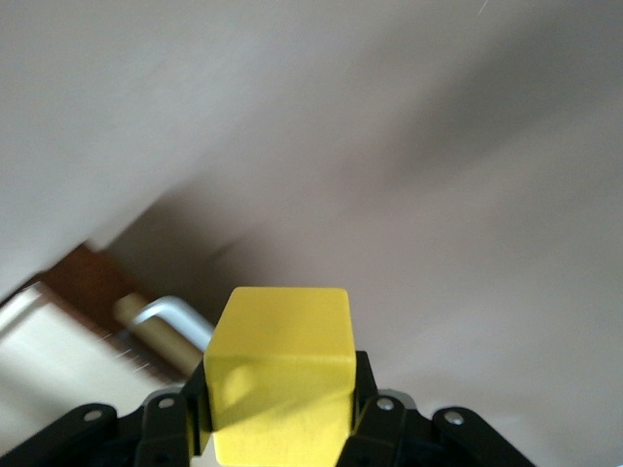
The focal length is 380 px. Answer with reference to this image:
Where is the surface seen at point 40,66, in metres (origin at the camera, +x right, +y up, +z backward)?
(-0.268, 0.165, -0.366)

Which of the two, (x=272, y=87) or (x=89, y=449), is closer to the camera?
(x=89, y=449)

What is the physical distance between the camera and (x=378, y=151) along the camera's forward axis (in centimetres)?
39.4

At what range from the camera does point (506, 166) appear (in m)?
0.397

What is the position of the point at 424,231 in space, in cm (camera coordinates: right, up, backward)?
(12.8, 0.5, -43.6)

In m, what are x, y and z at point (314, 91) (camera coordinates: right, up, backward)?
(0.001, 0.141, -0.369)

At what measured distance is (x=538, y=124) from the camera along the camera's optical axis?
1.230 feet

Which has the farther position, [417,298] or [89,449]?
[417,298]

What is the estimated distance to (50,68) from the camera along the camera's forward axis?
0.367 metres

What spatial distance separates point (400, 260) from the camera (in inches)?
17.94

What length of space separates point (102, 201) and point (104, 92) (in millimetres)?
123

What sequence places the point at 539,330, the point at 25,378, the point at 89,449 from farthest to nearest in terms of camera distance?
the point at 539,330
the point at 25,378
the point at 89,449

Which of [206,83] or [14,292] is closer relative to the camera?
[14,292]

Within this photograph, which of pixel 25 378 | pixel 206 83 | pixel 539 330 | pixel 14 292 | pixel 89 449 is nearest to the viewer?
pixel 89 449

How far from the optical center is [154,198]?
42.7 centimetres

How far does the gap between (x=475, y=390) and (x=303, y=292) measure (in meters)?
0.508

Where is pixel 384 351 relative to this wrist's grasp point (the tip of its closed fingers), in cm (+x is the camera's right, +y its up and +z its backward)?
(11.0, -10.4, -36.2)

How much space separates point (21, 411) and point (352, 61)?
1.717ft

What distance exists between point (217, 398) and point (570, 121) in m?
0.417

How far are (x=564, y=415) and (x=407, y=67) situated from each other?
575 mm

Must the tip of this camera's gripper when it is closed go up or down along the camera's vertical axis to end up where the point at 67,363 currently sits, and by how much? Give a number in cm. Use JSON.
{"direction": "down", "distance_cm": 7.6}

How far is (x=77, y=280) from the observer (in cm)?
30.8

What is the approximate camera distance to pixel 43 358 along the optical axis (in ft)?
1.278

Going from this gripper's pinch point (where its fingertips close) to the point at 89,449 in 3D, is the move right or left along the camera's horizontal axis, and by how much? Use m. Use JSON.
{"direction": "left", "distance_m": 0.050}

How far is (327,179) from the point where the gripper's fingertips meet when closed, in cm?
27.6

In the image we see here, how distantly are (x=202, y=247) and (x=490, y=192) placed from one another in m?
0.336

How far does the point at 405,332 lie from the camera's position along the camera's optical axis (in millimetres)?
509
